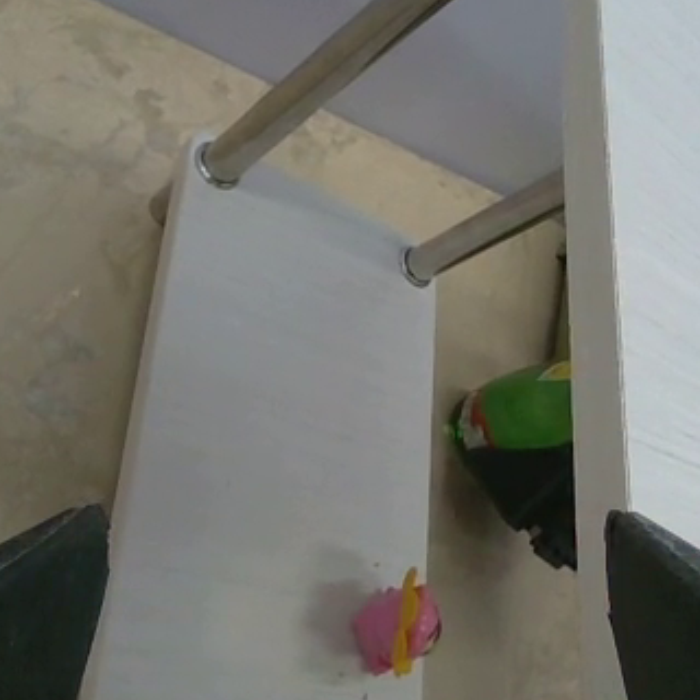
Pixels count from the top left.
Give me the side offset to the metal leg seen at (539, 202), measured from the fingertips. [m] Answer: Approximately 0.093 meters to the right.
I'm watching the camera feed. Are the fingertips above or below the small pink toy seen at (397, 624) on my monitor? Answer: The fingertips appear above the small pink toy seen at (397, 624) in the photo.
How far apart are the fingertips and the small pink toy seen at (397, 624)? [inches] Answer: The small pink toy seen at (397, 624) is 12.4 inches away.
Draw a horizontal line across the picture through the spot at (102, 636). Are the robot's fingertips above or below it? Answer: In the picture, the robot's fingertips are above the spot at (102, 636).
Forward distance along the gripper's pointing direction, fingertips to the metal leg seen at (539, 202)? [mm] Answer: The metal leg seen at (539, 202) is 336 millimeters ahead.
